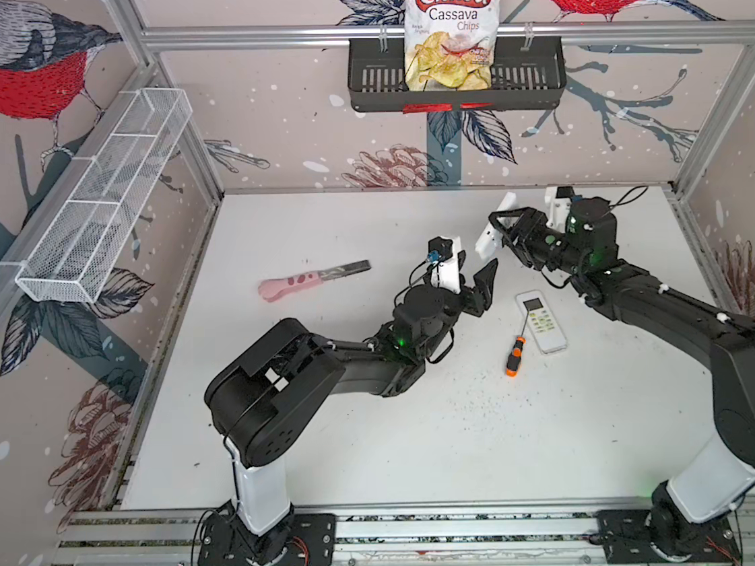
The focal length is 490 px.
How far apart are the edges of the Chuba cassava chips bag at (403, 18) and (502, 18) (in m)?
0.174
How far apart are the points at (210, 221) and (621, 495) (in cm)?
107.5
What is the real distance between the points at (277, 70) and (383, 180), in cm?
37.4
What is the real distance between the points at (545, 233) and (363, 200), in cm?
59.5
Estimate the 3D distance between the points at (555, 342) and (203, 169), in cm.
91.0
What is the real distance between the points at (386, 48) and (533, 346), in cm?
64.5
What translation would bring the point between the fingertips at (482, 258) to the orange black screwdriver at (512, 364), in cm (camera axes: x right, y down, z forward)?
6.3, 20.2, 5.7
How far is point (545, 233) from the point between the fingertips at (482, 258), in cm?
12.0
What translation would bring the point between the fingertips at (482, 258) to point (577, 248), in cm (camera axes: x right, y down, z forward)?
12.7, -2.1, -12.6
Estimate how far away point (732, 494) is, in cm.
56.9
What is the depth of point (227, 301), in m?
1.041
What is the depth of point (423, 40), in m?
0.877
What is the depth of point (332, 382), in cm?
50.2
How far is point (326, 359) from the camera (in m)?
0.511
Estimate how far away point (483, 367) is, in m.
0.931
